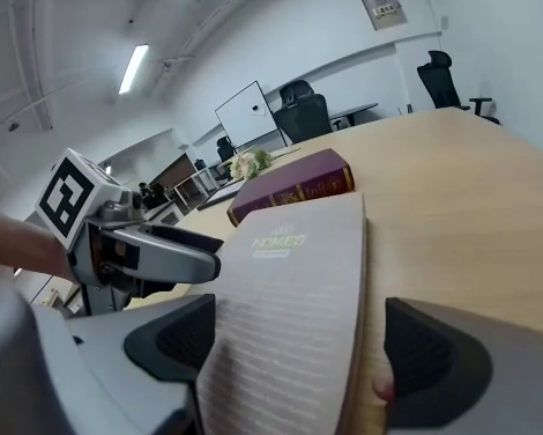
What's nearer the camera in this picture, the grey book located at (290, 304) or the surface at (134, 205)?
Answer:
The grey book located at (290, 304)
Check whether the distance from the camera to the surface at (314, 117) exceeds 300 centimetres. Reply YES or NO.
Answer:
NO
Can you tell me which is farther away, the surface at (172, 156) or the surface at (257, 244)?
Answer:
The surface at (172, 156)
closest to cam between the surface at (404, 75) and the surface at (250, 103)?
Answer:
The surface at (404, 75)
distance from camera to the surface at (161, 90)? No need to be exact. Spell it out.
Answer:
Three hundred fifty-four centimetres
